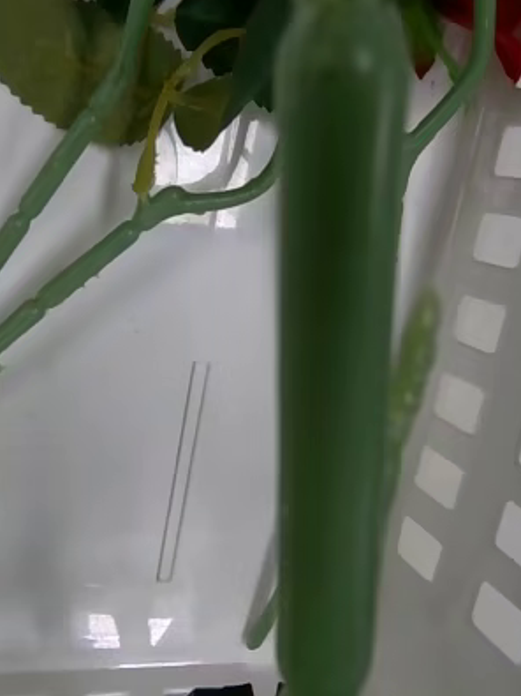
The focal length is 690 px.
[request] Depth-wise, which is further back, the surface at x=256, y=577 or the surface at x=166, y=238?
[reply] the surface at x=256, y=577
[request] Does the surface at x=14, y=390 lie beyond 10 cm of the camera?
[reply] yes
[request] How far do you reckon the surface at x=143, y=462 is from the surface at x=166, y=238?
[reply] 6.7 cm
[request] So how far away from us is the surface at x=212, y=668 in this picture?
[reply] 23.4 cm
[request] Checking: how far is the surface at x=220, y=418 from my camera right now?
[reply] 21.3 cm
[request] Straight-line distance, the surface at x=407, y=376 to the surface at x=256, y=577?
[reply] 8.4 cm
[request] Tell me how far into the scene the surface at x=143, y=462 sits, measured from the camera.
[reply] 20.8 cm
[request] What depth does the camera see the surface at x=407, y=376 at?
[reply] 22.6 cm
